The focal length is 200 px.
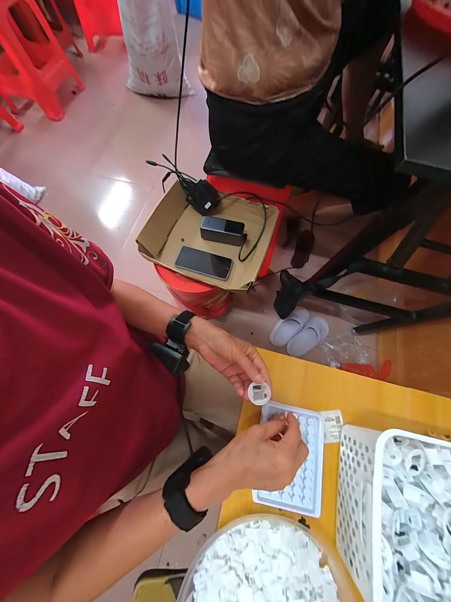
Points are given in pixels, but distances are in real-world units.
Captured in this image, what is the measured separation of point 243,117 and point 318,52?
15.3 centimetres

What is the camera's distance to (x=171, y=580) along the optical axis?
2.030ft

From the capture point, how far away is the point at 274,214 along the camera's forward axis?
0.632 meters

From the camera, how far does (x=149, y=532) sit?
0.748 feet

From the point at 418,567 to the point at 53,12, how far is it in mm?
2400

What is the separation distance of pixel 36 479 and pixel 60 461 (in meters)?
0.021

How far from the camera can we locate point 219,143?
19.54 inches

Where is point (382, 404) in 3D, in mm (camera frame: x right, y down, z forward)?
(291, 192, 381)

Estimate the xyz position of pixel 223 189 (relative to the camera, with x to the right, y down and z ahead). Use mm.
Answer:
(-8, -348, 638)

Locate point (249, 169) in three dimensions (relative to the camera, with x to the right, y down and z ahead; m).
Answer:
(0.064, -0.348, 0.541)

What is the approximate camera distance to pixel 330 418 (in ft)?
1.196

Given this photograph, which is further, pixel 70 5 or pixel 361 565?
pixel 70 5

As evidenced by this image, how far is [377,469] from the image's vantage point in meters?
0.252

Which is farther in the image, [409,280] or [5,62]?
[5,62]

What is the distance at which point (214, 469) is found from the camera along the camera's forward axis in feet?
0.815

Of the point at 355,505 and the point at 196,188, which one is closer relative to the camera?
the point at 355,505

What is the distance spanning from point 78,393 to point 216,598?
35.3 cm

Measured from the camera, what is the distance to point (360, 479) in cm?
27.7

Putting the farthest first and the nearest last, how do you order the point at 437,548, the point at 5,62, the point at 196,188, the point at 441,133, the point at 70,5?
the point at 70,5 > the point at 5,62 > the point at 196,188 > the point at 441,133 > the point at 437,548

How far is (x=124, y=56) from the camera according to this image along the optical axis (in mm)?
1138

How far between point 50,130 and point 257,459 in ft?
6.135

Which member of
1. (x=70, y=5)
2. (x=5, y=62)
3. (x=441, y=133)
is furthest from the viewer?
(x=70, y=5)

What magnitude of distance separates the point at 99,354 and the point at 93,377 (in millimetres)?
22
